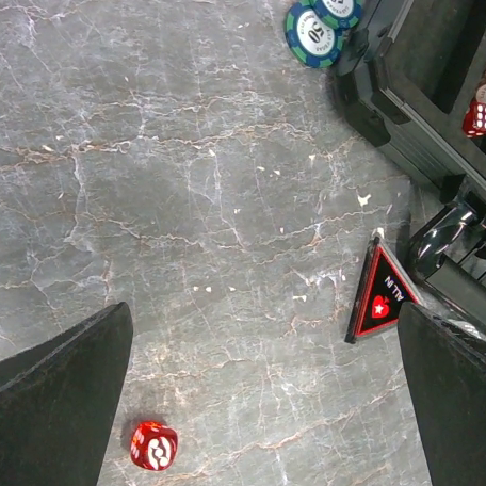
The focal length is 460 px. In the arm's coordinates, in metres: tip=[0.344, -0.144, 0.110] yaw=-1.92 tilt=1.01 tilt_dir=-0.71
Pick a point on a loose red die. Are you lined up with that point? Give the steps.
Loose red die: pixel (155, 446)
Going straight down, the gripper lands at: (172, 299)
Gap right in the picture ≈ -0.014 m
Gap up in the picture ≈ -0.068 m
Picture right, in the arm's axes = (cos(yaw), sin(yaw)) = (cos(-1.92), sin(-1.92)) = (-0.342, -0.940)
Picture up, in the arm's axes = (-sin(yaw), cos(yaw)) = (0.940, -0.342)
Move = gap right × picture right + gap up × picture up = -0.014 × (-0.342, -0.940) + (-0.068) × (0.940, -0.342) = (-0.059, 0.036) m
Goal = tip + move = (0.344, -0.144) + (-0.059, 0.036) = (0.285, -0.108) m
Length of the move = √((-0.059)² + 0.036²) = 0.069 m
Lined up (within 0.02 m)? 0.069 ≥ 0.02, so no
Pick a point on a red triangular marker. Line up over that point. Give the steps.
Red triangular marker: pixel (382, 293)
Going straight down, the gripper lands at: (172, 299)
Gap right in the picture ≈ 0.135 m
Gap up in the picture ≈ -0.001 m
Picture right, in the arm's axes = (cos(yaw), sin(yaw)) = (cos(-1.92), sin(-1.92)) = (-0.342, -0.940)
Picture up, in the arm's axes = (-sin(yaw), cos(yaw)) = (0.940, -0.342)
Move = gap right × picture right + gap up × picture up = 0.135 × (-0.342, -0.940) + (-0.001) × (0.940, -0.342) = (-0.047, -0.127) m
Goal = tip + move = (0.344, -0.144) + (-0.047, -0.127) = (0.297, -0.271) m
Length of the move = √((-0.047)² + (-0.127)²) = 0.135 m
Lined up before the move (within 0.02 m)? 0.135 ≥ 0.02, so no
